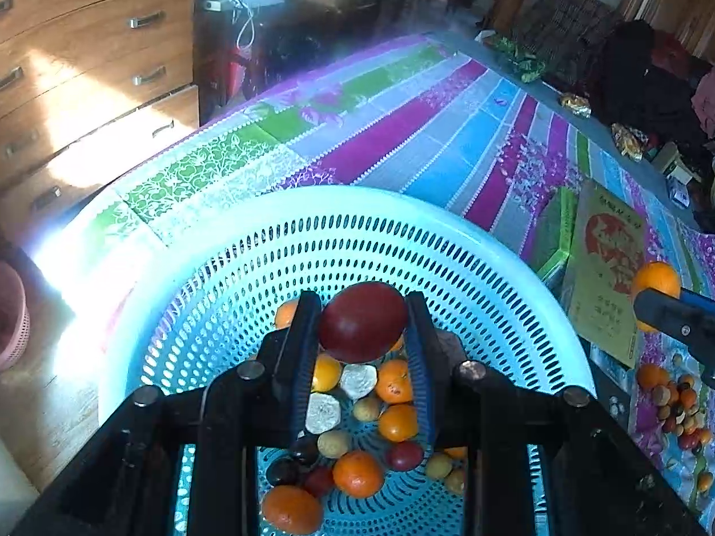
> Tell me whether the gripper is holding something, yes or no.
Yes, it is.
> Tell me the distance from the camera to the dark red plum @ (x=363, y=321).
approximately 10.8 centimeters
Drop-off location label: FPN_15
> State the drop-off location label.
The drop-off location label is FPN_15.
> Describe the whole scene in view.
A black two-fingered gripper holds a dark red, oval fruit-like item above a light blue perforated basket containing orange, dark and pale items. The basket sits on a table with a colourful striped covering, where a book and more small items lie to the right beside another gripper. Wooden drawers stand in the background at the upper left.
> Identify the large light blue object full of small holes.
It is a plastic basket, like a colander.
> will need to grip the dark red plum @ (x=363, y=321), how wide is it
approximately 2.6 centimeters
